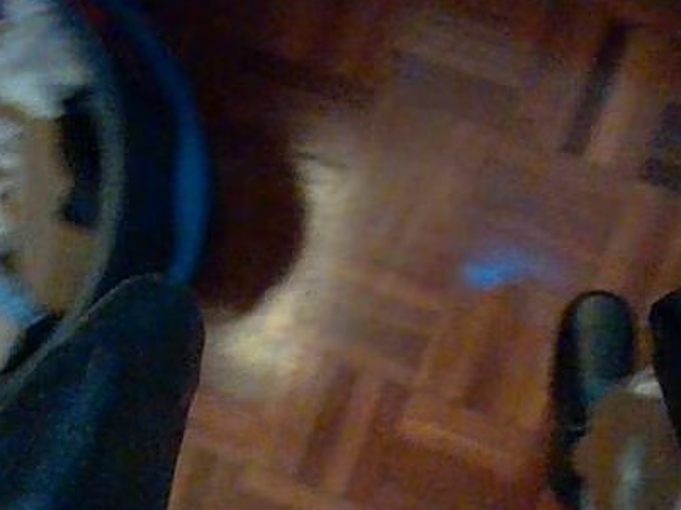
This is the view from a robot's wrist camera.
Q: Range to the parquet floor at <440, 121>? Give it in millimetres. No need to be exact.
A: Roughly 647mm.
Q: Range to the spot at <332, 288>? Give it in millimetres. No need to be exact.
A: Roughly 668mm.
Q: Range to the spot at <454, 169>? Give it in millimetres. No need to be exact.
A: Roughly 647mm.
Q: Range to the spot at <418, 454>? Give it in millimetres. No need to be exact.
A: Roughly 654mm.
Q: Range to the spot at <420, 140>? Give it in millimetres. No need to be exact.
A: Roughly 651mm.
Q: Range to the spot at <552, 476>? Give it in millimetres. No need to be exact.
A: Roughly 620mm.
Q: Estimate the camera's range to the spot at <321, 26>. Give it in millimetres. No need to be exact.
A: Its depth is about 664mm.
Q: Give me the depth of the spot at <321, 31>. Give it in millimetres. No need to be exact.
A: 664mm or so.
